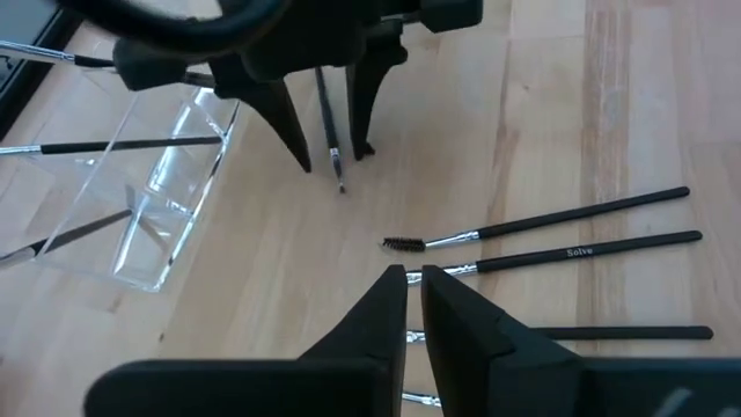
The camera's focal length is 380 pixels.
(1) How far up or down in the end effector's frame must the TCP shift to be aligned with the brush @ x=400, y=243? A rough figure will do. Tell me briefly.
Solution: Go 4 centimeters down.
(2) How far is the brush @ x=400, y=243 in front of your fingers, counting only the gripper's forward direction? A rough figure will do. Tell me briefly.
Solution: Something like 10 centimeters.
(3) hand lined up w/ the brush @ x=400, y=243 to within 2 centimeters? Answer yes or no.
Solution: No.
